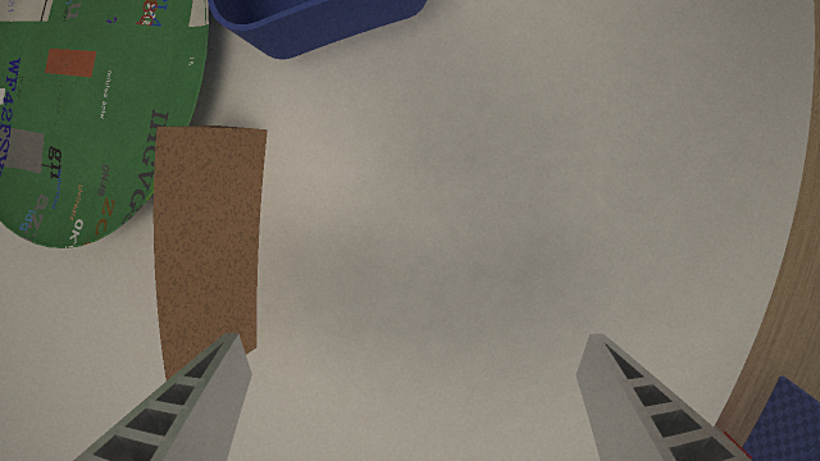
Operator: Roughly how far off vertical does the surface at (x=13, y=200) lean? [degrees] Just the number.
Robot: 57
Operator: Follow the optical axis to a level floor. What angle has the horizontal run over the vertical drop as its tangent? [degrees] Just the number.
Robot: 15
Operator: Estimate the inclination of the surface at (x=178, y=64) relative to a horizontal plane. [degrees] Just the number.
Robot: 28
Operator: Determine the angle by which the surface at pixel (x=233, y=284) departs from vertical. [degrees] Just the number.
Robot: 23
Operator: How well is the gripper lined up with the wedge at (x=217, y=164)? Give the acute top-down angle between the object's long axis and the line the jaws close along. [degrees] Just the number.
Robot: 82
